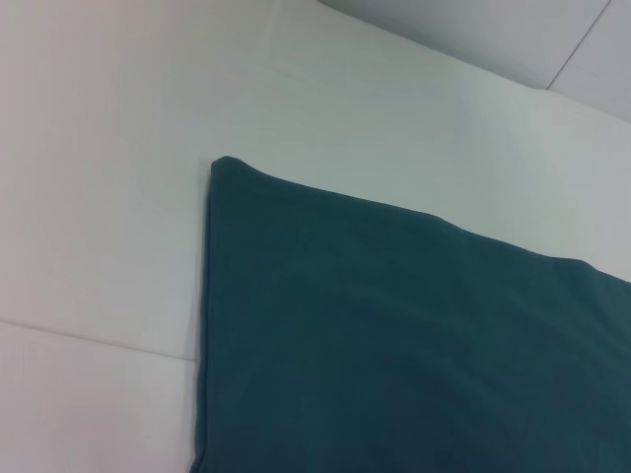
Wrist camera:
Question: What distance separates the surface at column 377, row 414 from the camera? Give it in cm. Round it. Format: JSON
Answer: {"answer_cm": 32}

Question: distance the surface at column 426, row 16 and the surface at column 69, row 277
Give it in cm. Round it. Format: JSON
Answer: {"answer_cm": 60}

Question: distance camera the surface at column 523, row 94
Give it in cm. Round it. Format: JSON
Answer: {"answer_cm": 77}

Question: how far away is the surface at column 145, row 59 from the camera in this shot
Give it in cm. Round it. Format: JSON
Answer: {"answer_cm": 49}

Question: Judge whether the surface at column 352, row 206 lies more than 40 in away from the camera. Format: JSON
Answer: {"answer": false}

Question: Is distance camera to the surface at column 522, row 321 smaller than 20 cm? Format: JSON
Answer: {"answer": false}

